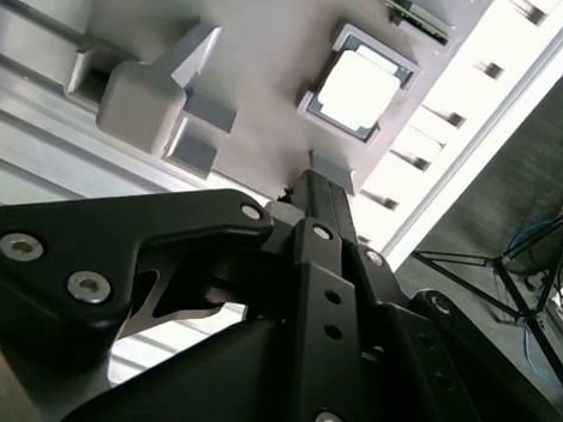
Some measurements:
Camera-to-cpu near 358,91 range?
Options: 643 mm | 310 mm
310 mm
Please tell me the depth of the spot at pixel 250,184 as seen from the camera.
Options: 237 mm | 154 mm | 364 mm
364 mm
Find the depth of the spot at pixel 438,398.
Options: 36 mm | 76 mm
76 mm
